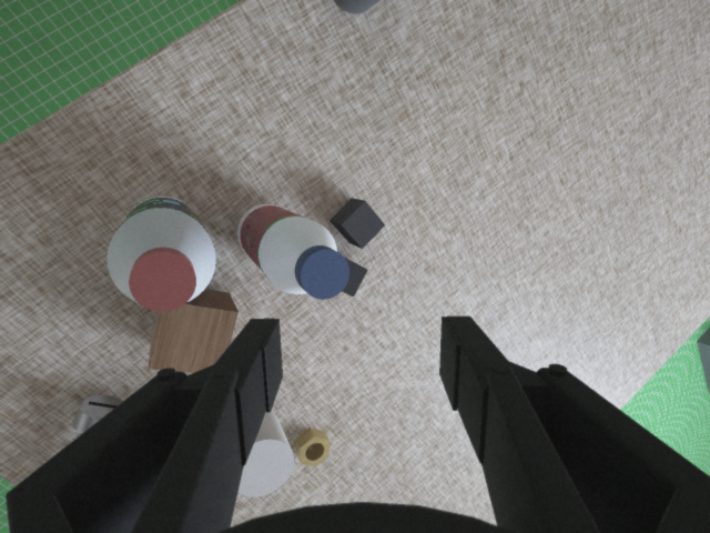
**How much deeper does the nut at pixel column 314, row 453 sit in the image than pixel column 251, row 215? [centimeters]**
10.2

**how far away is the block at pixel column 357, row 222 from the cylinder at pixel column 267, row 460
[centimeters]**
22.9

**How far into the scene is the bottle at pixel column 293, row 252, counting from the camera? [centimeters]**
25.7

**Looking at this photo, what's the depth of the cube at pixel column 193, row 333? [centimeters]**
32.5

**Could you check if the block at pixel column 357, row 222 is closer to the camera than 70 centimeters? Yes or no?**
yes

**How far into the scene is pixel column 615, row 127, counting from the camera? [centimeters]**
53.5

